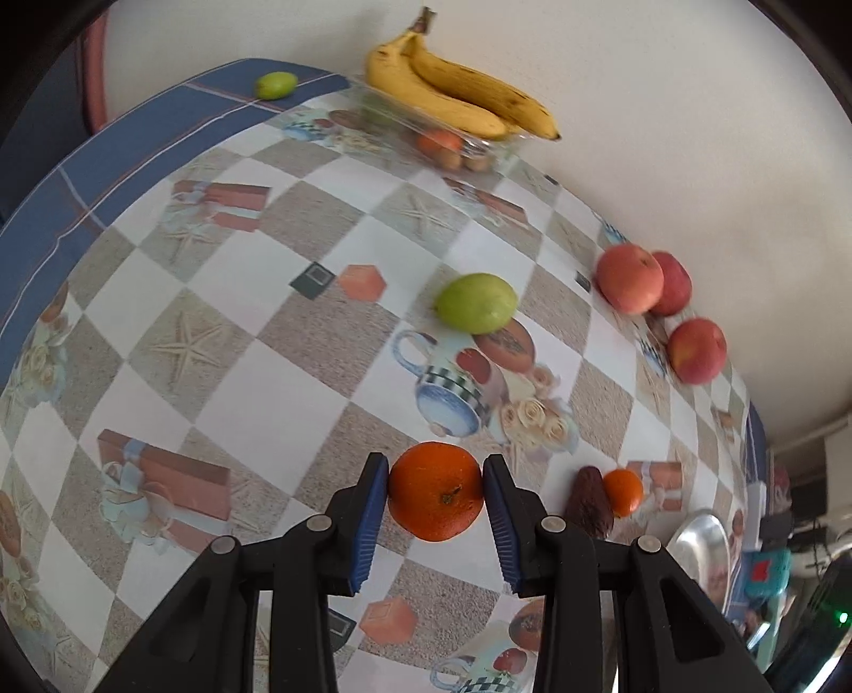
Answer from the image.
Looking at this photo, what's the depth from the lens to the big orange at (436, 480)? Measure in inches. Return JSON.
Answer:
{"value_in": 4.3}
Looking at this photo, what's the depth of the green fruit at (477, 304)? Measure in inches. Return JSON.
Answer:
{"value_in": 7.6}
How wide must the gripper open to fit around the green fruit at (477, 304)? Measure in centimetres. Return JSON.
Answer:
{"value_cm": 4.7}
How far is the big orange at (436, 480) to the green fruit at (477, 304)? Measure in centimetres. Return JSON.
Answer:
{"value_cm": 11.6}
